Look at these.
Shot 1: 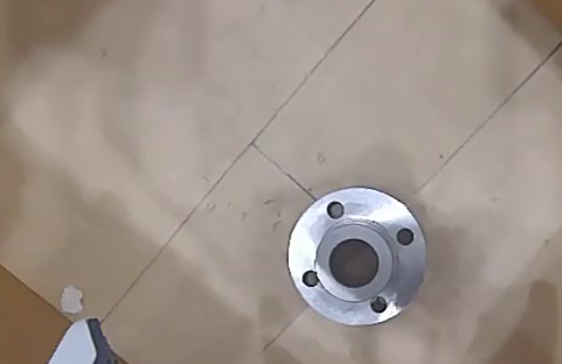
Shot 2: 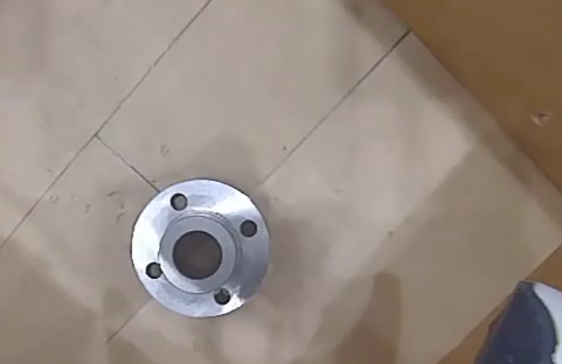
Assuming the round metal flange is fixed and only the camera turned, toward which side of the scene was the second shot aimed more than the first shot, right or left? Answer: right
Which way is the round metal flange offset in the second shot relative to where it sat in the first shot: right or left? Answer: left
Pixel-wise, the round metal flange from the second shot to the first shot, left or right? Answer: right
